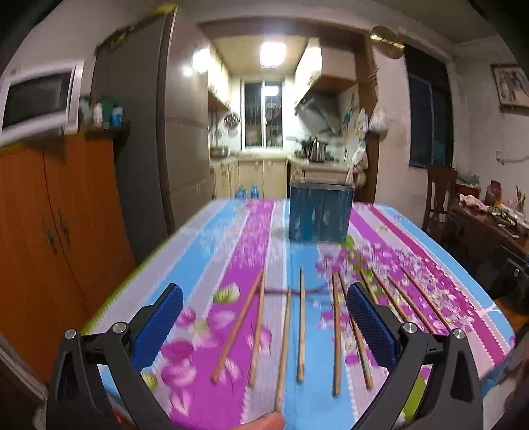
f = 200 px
Which half of the picture (left or right) would you mask so that the part of the fridge at x=149, y=132 disappears?
left
If a grasp were aimed at the exact centre of this view, on which side of the gripper would the fridge at x=149, y=132 be, left or right?
left
